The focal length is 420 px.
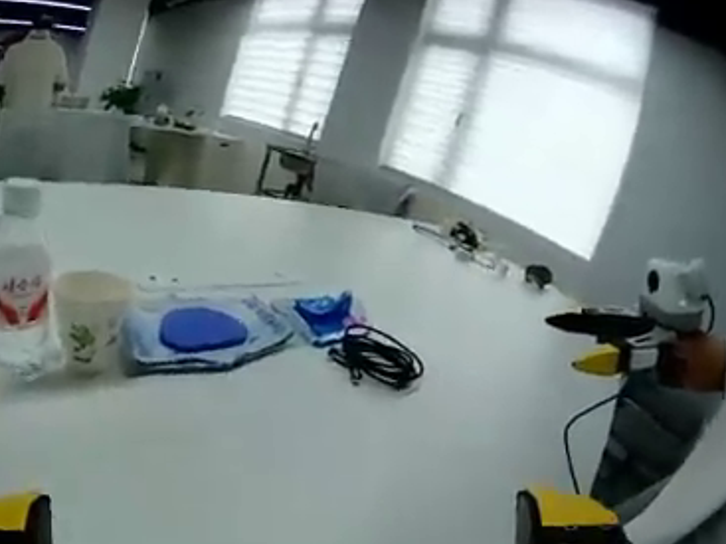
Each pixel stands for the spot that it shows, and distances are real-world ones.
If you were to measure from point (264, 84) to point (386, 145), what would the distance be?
1.786 meters

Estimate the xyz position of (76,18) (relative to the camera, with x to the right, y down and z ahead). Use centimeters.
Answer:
(-396.8, -401.8, 429.5)

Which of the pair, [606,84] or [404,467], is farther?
[606,84]

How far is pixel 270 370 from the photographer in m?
0.444

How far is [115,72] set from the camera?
15.375 feet

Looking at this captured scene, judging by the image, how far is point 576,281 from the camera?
227.6 cm

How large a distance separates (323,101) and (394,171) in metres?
1.038

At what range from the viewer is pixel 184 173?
3444 millimetres

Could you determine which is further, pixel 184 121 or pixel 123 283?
pixel 184 121

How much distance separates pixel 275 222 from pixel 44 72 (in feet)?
7.095

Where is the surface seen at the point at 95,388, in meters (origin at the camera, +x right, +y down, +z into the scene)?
(-0.236, 0.101, 0.306)

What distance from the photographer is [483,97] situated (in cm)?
265.2

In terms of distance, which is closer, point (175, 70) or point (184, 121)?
point (184, 121)

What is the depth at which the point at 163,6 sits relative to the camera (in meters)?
5.112

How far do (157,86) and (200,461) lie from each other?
22.391 ft

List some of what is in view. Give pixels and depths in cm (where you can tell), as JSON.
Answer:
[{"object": "coiled black cable", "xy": [378, 361]}, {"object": "small blue wrapper", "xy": [325, 315], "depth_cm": 59.3}, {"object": "red label", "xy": [18, 275], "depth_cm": 23.3}, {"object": "pale paper cup", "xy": [90, 321], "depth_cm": 29.5}, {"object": "white table", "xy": [234, 501], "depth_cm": 26.4}]

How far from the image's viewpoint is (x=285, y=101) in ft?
12.571

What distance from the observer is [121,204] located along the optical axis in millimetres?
810
